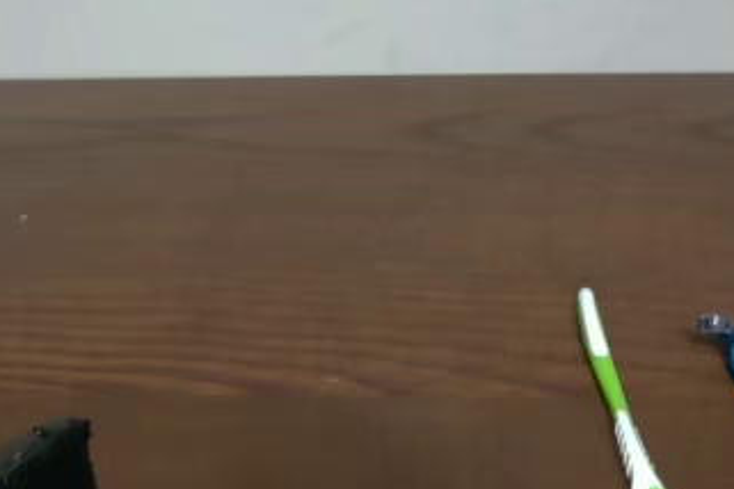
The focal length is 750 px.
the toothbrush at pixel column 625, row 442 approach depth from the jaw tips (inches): 6
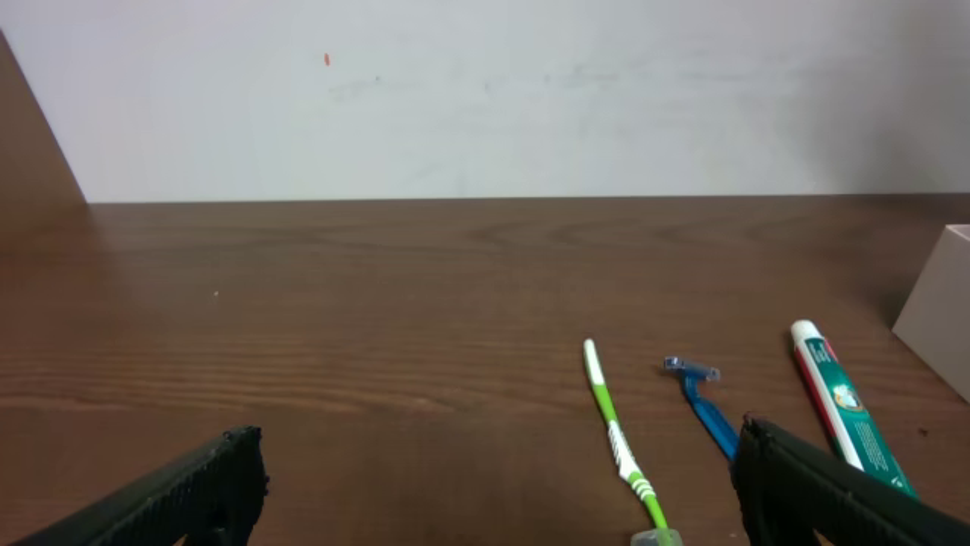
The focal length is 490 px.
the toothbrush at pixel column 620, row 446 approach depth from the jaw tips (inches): 6
